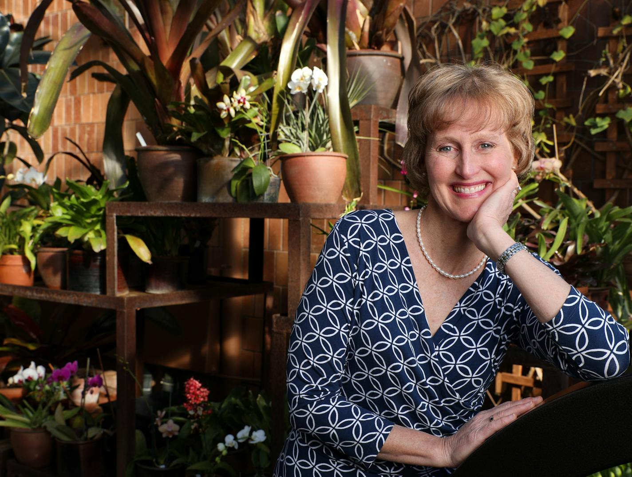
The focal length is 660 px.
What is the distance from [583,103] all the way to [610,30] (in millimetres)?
291

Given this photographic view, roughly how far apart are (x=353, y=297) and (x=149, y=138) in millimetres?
2924

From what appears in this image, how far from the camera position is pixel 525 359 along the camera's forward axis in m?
1.89

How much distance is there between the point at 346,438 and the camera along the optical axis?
1217mm

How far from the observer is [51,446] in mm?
2529

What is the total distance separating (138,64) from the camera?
220 centimetres

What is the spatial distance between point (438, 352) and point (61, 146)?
3.71m

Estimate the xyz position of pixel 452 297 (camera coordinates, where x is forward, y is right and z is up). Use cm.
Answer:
(137, 28, -12)

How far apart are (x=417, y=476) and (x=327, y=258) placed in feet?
1.52

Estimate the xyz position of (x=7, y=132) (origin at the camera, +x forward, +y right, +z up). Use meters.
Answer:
(4.32, -2.02, 0.69)

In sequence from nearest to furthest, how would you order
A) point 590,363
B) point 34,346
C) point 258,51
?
point 590,363 → point 258,51 → point 34,346

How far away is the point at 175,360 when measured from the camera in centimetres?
363

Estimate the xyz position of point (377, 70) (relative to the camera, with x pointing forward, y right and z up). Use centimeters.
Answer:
(237, 22, 60)

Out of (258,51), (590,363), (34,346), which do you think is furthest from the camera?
(34,346)

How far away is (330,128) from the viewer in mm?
1995

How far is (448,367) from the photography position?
1.31 meters

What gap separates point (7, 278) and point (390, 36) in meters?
1.80

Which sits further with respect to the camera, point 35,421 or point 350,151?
point 35,421

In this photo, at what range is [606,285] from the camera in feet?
7.60

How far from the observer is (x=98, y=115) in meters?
4.12

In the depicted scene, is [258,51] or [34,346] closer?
[258,51]

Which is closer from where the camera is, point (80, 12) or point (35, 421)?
point (80, 12)

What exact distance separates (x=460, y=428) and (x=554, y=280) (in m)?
0.33
